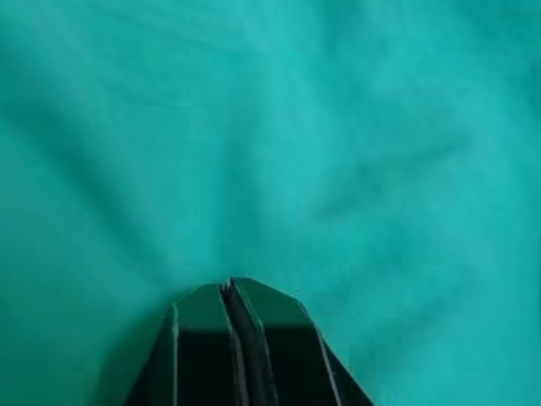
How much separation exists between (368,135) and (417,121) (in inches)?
0.40

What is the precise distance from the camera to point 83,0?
0.355 ft

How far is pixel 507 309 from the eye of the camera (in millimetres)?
108

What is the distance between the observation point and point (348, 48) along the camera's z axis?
12.3cm

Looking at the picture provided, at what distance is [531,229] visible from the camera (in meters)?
0.117

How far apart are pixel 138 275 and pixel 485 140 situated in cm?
6.8

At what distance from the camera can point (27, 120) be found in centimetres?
9.4

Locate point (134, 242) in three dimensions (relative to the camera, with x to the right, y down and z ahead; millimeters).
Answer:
(-20, 6, 95)

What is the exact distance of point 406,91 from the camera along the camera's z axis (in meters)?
0.122

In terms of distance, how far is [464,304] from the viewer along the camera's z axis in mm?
106

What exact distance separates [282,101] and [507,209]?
0.142 ft

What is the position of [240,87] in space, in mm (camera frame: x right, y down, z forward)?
(-5, -20, 112)

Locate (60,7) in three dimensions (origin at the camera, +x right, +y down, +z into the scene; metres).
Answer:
(-0.035, -0.032, 0.105)

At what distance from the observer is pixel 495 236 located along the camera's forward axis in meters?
0.114

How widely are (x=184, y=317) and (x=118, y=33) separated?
0.055 m

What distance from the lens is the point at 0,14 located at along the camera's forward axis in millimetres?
98

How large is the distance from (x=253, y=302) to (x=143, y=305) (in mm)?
19

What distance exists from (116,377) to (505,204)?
0.073 m
